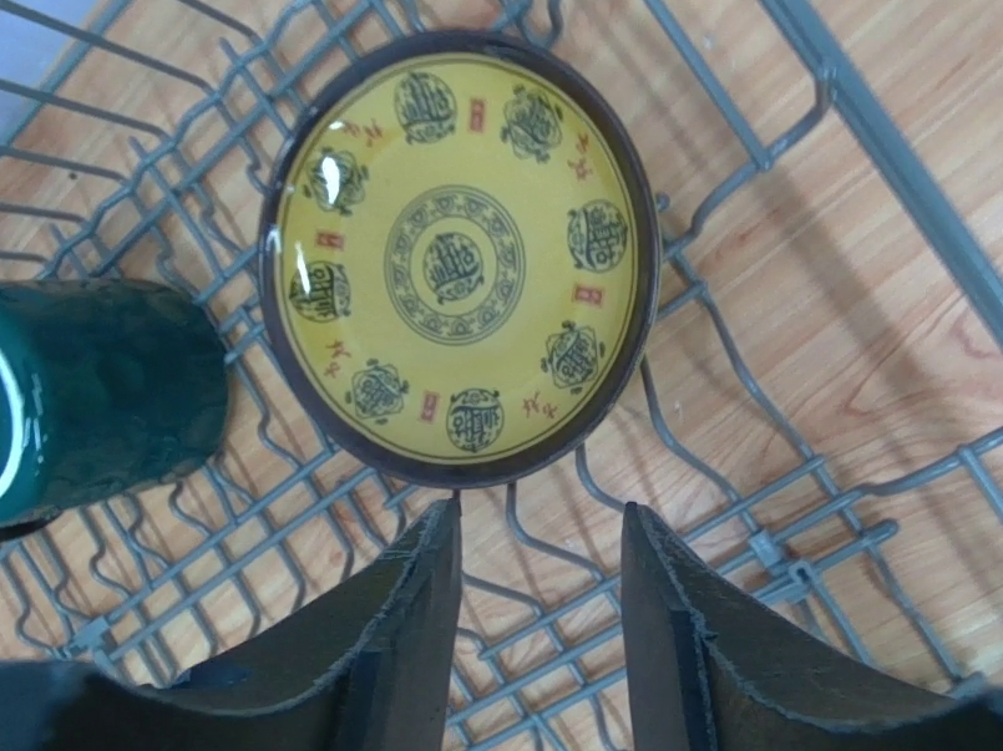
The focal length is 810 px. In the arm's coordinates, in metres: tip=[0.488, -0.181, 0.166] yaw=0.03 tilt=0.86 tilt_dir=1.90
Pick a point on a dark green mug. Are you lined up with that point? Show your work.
Dark green mug: pixel (36, 405)
Where the gripper would land, going straight down: (681, 456)
Offset right in the picture ~ -0.191 m
Offset up in the picture ~ 0.018 m
Picture right, in the arm's axes = (cos(yaw), sin(yaw)) = (cos(0.03), sin(0.03)) = (1.000, 0.030)
Picture up, in the arm's axes = (-sin(yaw), cos(yaw)) = (-0.030, 1.000)
Move = offset right * picture right + offset up * picture up = -0.191 * (1.000, 0.030) + 0.018 * (-0.030, 1.000) = (-0.192, 0.012) m
Goal = tip + move = (0.488, -0.181) + (-0.192, 0.012) = (0.296, -0.169) m
Length of the move = sqrt((-0.192)**2 + 0.012**2) = 0.192 m
Lined up (within 0.02 m)? 0.192 >= 0.02, so no
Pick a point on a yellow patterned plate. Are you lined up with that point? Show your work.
Yellow patterned plate: pixel (460, 259)
Where the gripper would land, going straight down: (681, 456)
Offset right in the picture ~ -0.073 m
Offset up in the picture ~ 0.068 m
Picture right, in the arm's axes = (cos(yaw), sin(yaw)) = (cos(0.03), sin(0.03)) = (1.000, 0.030)
Picture up, in the arm's axes = (-sin(yaw), cos(yaw)) = (-0.030, 1.000)
Move = offset right * picture right + offset up * picture up = -0.073 * (1.000, 0.030) + 0.068 * (-0.030, 1.000) = (-0.075, 0.066) m
Goal = tip + move = (0.488, -0.181) + (-0.075, 0.066) = (0.413, -0.115) m
Length of the move = sqrt((-0.075)**2 + 0.066**2) = 0.100 m
Lined up (within 0.02 m)? 0.100 >= 0.02, so no
